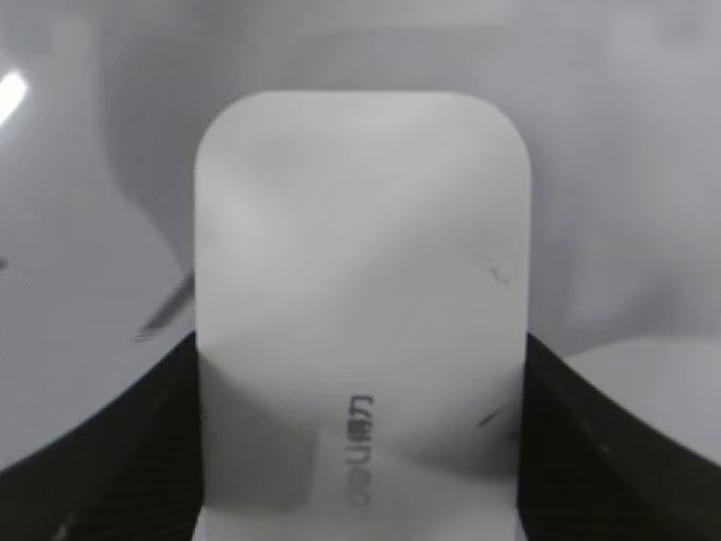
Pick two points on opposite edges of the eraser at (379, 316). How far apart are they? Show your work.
Actual span ≈ 6.0 cm
Endpoints: (196, 316), (526, 316)
Span in pixels = 526 − 196 = 330 px
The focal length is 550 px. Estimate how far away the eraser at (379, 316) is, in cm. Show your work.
Depth = focal length × actual span / span in pixels = 550 × 6.0 / 330 = 10.0 cm
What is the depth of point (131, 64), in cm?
12.8
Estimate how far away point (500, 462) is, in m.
0.103
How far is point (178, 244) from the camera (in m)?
0.135
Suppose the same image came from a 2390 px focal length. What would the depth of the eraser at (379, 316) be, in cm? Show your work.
Depth = focal length × actual span / span in pixels = 2390 × 6.0 / 330 = 43.5 cm
